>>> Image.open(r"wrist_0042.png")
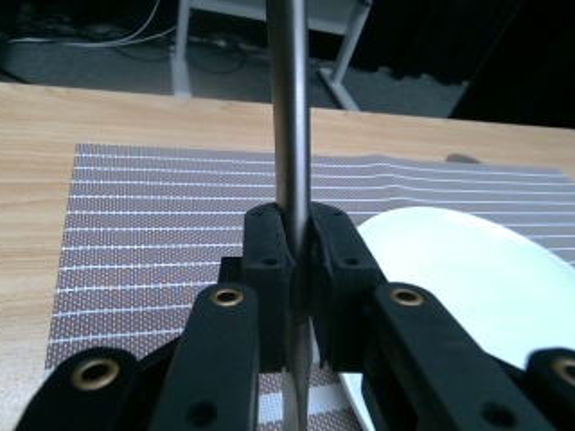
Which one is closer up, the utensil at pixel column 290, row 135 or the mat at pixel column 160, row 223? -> The utensil.
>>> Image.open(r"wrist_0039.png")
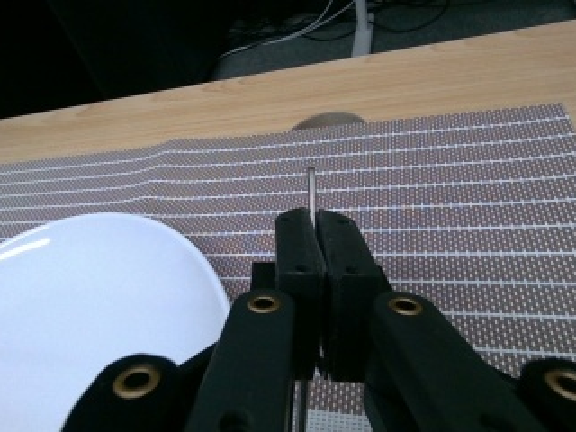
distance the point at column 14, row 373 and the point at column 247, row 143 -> Around 16.4 centimetres.
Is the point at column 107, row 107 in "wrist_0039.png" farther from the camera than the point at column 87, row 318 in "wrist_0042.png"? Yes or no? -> Yes.
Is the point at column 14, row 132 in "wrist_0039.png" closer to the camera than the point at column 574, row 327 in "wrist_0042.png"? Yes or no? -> No.
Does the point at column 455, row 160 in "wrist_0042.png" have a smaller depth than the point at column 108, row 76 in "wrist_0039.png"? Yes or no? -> Yes.
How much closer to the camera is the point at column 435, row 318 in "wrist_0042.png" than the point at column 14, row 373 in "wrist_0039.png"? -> 9.9 centimetres.
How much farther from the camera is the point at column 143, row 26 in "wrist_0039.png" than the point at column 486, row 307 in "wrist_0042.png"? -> 100.1 centimetres.
